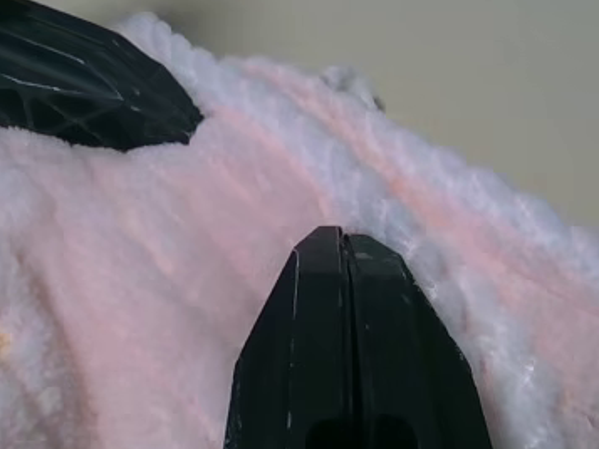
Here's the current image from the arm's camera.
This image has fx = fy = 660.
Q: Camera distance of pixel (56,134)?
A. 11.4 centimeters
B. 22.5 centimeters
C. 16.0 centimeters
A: C
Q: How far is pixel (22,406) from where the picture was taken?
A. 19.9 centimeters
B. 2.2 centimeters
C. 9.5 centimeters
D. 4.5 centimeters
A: C
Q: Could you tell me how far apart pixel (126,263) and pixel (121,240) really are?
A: 0.6 centimeters
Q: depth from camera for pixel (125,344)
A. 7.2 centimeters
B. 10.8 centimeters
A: B
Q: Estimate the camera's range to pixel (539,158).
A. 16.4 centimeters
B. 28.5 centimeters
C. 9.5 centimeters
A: A
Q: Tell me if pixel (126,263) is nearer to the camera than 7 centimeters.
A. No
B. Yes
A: A
